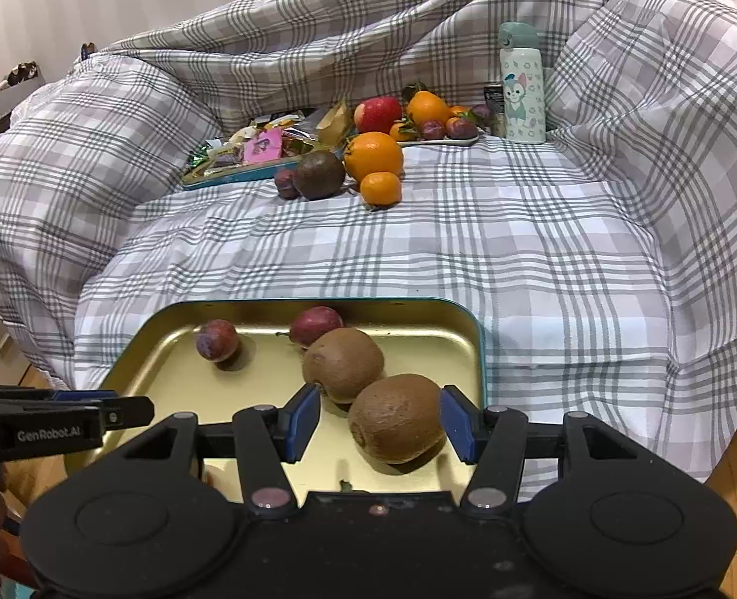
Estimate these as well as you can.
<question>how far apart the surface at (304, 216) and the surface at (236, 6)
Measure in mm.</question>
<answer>462</answer>
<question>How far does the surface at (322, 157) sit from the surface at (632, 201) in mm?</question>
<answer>366</answer>
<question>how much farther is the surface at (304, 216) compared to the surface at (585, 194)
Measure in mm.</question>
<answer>80</answer>
